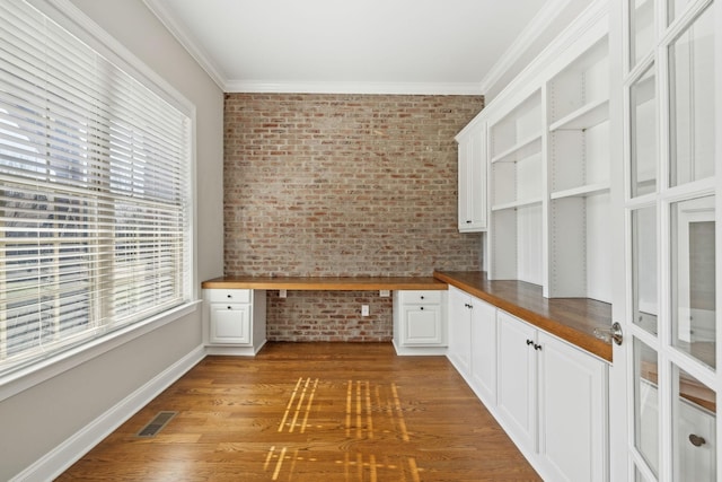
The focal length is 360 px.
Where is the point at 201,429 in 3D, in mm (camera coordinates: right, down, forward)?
(-1014, 1196, 2312)

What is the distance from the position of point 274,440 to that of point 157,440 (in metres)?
0.70

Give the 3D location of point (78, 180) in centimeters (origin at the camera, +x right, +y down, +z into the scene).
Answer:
(-159, -34, 205)

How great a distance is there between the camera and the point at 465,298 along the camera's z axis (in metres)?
3.13

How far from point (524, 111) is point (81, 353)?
11.4 ft

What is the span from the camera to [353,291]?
428cm

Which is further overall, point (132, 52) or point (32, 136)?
point (132, 52)

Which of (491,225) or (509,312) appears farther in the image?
(491,225)

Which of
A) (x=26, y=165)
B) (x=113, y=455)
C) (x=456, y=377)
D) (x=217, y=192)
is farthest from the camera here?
(x=217, y=192)

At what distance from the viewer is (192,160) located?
3.43 m

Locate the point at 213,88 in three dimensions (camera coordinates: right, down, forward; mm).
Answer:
(-1581, -1636, 3912)

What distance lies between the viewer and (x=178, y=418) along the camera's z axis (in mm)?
2453

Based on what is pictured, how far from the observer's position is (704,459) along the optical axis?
764 mm

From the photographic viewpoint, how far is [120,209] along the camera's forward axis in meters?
2.45

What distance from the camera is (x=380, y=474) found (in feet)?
6.21

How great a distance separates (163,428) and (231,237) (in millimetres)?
2264

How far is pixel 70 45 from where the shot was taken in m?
1.98

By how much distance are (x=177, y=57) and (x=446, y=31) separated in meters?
2.31

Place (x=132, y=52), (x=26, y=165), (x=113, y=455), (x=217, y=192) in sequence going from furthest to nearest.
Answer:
(x=217, y=192), (x=132, y=52), (x=113, y=455), (x=26, y=165)

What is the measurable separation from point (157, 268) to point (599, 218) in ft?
10.5

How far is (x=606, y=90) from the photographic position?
2084mm

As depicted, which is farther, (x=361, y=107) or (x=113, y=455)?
(x=361, y=107)

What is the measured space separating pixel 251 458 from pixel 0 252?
157 centimetres
